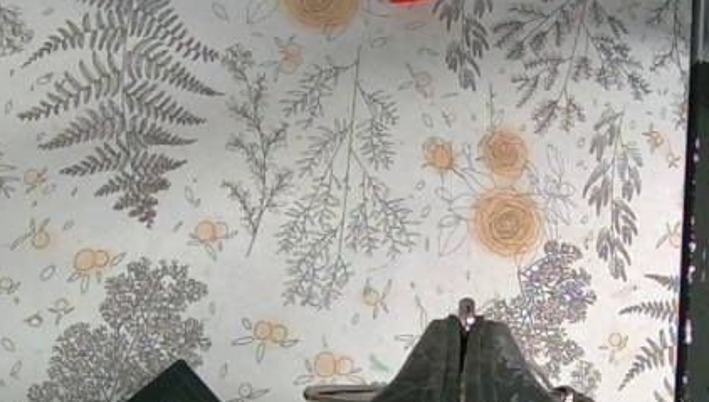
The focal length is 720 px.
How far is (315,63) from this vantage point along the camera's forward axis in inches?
16.97

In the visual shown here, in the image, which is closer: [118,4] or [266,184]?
[266,184]

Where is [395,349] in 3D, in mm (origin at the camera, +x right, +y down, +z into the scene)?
(23, 79, 386)

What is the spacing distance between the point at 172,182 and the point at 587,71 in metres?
0.251

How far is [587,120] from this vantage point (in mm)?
427

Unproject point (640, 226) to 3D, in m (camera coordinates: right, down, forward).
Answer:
(0.170, 0.014, 0.409)

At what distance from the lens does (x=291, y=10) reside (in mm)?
440

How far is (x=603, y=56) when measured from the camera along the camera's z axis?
44.0cm

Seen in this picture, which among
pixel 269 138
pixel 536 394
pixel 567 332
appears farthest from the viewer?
pixel 269 138

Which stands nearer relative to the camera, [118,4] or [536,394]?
[536,394]

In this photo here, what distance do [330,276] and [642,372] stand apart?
0.184 metres

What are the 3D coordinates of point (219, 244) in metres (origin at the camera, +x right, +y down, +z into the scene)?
(-0.069, 0.024, 0.399)

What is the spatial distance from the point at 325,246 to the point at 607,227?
164mm

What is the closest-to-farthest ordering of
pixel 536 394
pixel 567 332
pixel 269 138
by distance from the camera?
pixel 536 394 < pixel 567 332 < pixel 269 138

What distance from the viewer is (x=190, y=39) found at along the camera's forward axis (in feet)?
1.417

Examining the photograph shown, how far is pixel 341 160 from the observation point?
41.5 cm

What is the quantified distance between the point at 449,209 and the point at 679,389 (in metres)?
0.168

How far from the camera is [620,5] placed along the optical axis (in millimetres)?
451

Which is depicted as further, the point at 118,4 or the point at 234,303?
the point at 118,4

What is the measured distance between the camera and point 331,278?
1.299ft

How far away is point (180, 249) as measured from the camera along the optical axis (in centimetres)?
39.8

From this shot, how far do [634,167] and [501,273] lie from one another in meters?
0.108

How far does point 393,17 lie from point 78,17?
173mm
